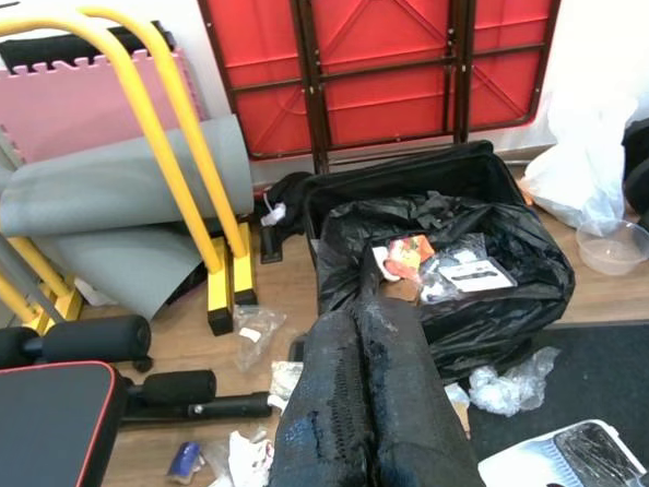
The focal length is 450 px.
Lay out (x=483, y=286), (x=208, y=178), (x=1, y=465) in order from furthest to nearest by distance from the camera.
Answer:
(x=208, y=178) > (x=483, y=286) > (x=1, y=465)

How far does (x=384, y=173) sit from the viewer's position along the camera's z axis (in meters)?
1.011

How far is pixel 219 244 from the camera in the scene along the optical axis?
1.258 metres

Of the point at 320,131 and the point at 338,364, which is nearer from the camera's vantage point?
the point at 338,364

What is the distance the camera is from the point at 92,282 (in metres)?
1.107

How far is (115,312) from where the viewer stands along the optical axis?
1225mm

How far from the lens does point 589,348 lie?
3.032 feet

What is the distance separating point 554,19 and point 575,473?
1001 mm

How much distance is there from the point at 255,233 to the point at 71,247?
1.634ft

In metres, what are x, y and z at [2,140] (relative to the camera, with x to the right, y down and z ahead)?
(-0.902, -0.290, 1.259)

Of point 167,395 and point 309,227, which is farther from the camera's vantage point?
point 309,227

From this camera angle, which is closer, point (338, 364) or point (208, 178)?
point (338, 364)

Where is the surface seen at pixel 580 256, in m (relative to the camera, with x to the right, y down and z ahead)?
(0.660, 0.033, 1.118)

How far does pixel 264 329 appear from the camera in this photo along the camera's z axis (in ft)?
3.508

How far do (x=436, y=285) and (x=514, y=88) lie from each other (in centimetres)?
63.4

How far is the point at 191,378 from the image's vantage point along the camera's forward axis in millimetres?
753

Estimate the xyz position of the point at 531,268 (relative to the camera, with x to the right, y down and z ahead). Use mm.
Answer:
(419, 50, 880)

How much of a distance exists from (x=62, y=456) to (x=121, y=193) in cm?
70.9

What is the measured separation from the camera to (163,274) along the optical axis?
3.689 feet

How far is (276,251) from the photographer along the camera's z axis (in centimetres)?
129.8

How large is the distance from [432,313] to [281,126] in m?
0.692

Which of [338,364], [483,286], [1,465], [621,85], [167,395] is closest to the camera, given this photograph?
[338,364]

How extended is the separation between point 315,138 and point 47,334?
822 millimetres
